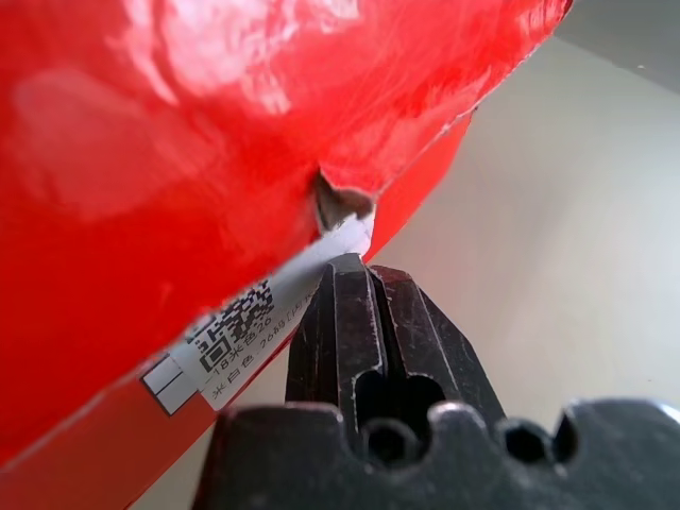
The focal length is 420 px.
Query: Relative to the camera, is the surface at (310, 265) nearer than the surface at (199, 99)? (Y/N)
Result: N
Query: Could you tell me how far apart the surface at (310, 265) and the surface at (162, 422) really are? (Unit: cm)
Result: 4.5 cm
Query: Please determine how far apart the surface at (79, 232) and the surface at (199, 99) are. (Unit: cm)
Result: 2.5 cm
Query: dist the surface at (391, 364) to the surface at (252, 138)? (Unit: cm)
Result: 4.3 cm
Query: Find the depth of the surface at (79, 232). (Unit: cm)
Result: 5.7 cm
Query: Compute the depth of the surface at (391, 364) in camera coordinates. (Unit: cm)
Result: 6.7 cm
